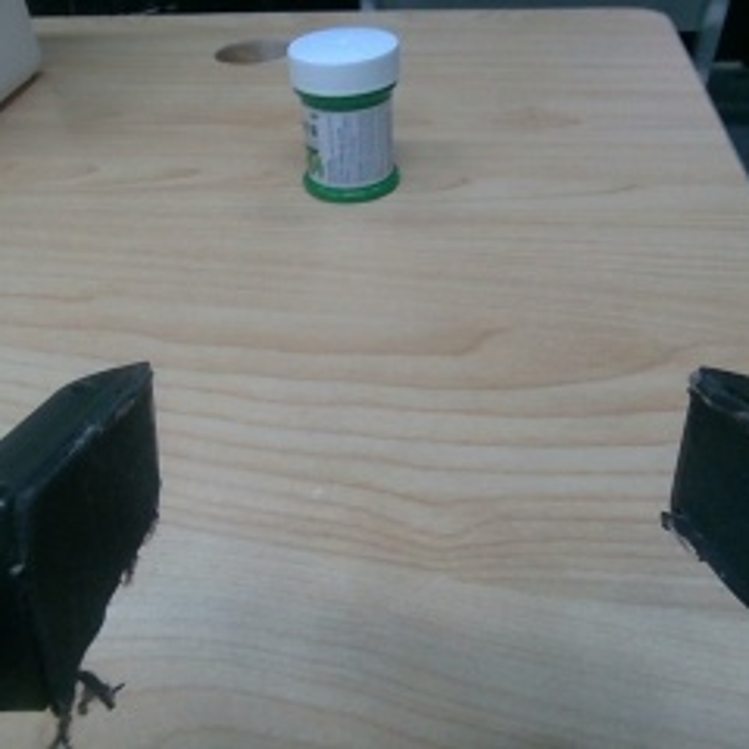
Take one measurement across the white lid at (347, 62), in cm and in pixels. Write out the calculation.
Actual size ≈ 3.7 cm
Opposite edges: (291, 62), (397, 62)
Size in pixels = 397 - 291 = 106 px
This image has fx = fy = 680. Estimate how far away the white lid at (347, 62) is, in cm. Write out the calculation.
Distance = focal length * actual size / size in pixels = 680 * 3.7 / 106 = 23.7 cm
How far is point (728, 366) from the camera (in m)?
0.186
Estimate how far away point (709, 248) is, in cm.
22.9
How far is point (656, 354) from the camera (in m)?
0.192
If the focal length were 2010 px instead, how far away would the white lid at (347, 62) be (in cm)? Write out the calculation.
Distance = focal length * actual size / size in pixels = 2010 * 3.7 / 106 = 70.2 cm
